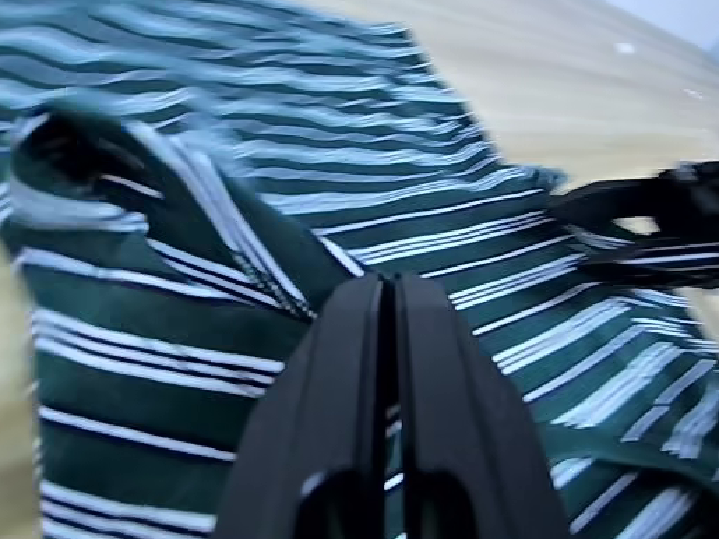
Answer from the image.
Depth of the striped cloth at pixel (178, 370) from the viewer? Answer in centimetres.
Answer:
15.2
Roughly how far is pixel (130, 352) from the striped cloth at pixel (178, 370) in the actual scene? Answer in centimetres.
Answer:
1.7
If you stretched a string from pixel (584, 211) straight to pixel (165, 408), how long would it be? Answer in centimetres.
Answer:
27.9
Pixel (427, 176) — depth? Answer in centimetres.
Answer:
26.9
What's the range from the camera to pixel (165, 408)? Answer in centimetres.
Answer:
14.5
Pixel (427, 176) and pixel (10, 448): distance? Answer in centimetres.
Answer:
23.5
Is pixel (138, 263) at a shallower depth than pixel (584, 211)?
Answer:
yes
